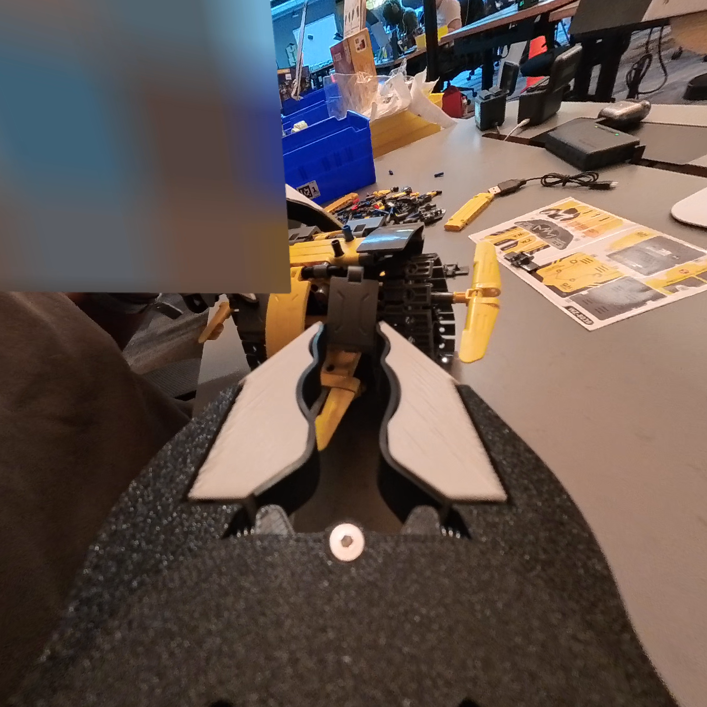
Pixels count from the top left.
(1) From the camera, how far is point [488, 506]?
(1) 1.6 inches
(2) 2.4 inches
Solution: 2
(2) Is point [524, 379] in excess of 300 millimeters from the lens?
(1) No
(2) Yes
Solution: 1
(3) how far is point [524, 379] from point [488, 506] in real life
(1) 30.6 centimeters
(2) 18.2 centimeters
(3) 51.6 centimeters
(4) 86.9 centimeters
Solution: 2
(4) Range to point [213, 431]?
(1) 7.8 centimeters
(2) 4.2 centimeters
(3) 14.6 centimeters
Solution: 1
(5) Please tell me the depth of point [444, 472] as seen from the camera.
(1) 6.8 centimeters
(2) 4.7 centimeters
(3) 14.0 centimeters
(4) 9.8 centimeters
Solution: 1
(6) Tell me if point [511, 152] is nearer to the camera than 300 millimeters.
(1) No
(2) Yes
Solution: 1
